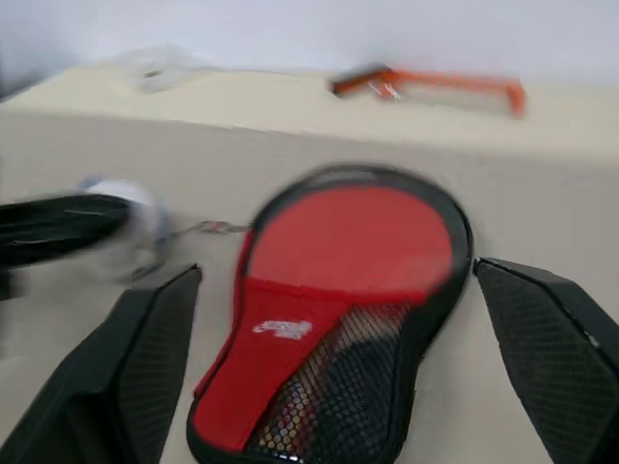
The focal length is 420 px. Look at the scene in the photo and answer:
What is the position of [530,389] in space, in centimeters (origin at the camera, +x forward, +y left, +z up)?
(8.1, -4.3, -3.1)

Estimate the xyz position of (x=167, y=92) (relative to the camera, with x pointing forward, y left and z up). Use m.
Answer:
(0.648, 0.224, 0.220)

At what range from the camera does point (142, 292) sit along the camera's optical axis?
0.08 metres

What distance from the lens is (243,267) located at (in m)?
0.32

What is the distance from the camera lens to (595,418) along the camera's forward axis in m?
0.07

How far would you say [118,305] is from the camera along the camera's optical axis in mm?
75

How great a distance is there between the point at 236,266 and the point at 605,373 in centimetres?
27.3

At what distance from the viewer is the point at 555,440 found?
0.243 feet

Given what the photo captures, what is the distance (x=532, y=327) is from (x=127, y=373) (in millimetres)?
74

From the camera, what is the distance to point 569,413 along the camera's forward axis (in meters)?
0.07

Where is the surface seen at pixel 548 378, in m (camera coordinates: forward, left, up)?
(0.076, -0.044, -0.027)

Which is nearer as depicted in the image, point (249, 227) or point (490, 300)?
point (490, 300)

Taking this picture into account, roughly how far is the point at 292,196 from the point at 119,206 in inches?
6.51

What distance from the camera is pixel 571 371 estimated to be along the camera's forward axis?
0.07 metres

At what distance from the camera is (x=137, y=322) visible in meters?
0.07

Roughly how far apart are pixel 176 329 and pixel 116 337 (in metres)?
0.02

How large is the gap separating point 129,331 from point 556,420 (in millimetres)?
76

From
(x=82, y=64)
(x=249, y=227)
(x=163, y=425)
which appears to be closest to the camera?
(x=163, y=425)

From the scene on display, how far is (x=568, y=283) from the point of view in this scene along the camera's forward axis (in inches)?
3.12

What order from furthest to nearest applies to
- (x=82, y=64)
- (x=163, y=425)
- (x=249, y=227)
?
1. (x=82, y=64)
2. (x=249, y=227)
3. (x=163, y=425)

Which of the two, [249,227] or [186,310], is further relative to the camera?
[249,227]

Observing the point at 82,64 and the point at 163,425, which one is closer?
the point at 163,425
